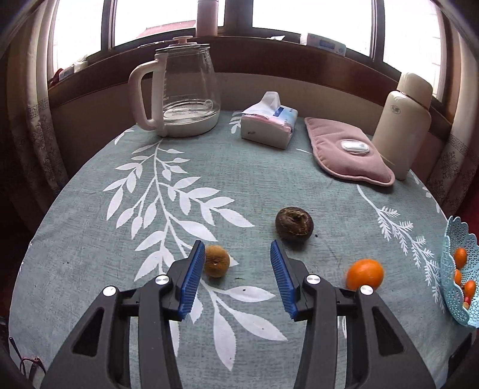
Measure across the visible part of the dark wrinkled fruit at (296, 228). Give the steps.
Real span ≈ 4.2 cm
Edge pixels: (277, 213), (309, 238)
Span in pixels = √((309 − 277)² + (238 − 213)²) = 41 px
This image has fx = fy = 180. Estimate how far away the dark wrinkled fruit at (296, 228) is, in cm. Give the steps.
Distance from the camera = focal length × real span / span in pixels = 180 × 4.2 / 41 = 18.4 cm
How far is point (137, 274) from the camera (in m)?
0.144
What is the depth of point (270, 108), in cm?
33.9
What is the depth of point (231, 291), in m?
0.146
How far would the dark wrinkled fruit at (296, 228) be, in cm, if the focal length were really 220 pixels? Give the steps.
Distance from the camera = focal length × real span / span in pixels = 220 × 4.2 / 41 = 22.5 cm
